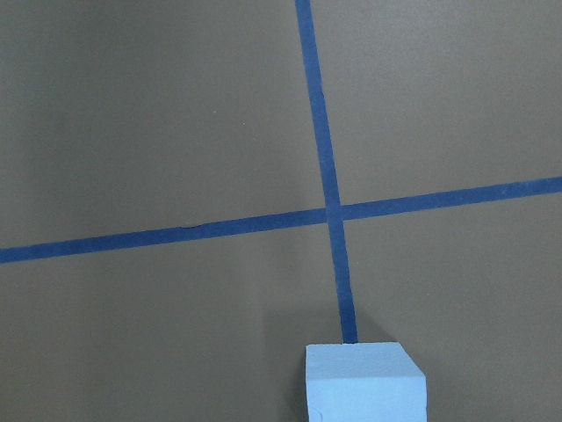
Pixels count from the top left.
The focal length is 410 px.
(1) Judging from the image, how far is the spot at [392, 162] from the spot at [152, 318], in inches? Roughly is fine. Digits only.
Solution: 8
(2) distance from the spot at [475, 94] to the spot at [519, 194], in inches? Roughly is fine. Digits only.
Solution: 3
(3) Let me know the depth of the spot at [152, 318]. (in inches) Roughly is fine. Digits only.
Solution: 11
